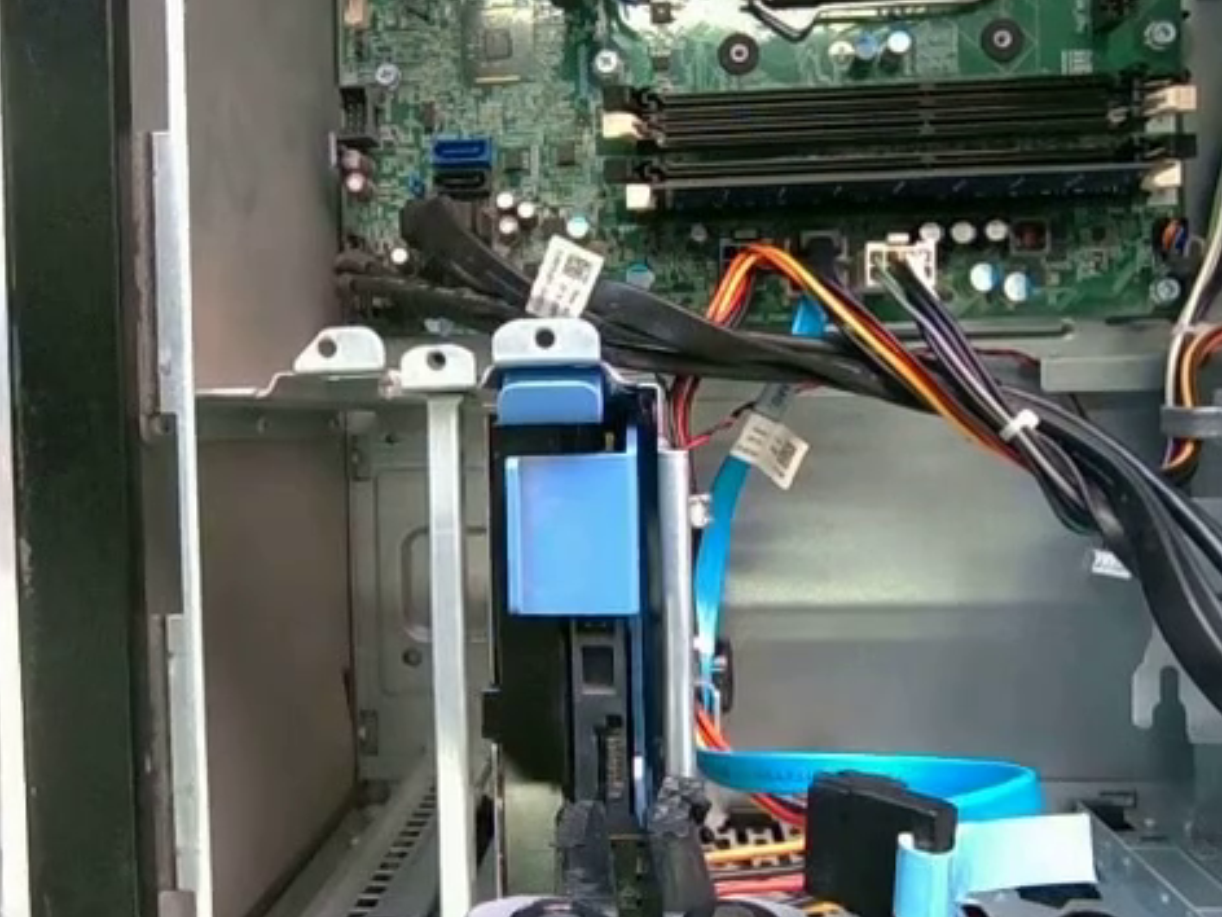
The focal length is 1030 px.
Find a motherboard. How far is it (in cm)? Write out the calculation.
Pixel: (855, 40)
Opposite edges: (343, 66), (1184, 66)
Apparent size = 1184 - 343 = 841 px
Physical size ~ 24.4 cm
Distance = focal length * physical size / apparent size = 1030 * 24.4 / 841 = 29.9 cm
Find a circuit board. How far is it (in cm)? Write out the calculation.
Pixel: (456, 47)
Opposite edges: (343, 66), (1181, 66)
Apparent size = 1181 - 343 = 838 px
Physical size ~ 24.3 cm
Distance = focal length * physical size / apparent size = 1030 * 24.3 / 838 = 29.9 cm
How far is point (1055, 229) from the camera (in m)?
0.292
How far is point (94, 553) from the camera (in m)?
0.156
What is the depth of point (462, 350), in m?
0.167
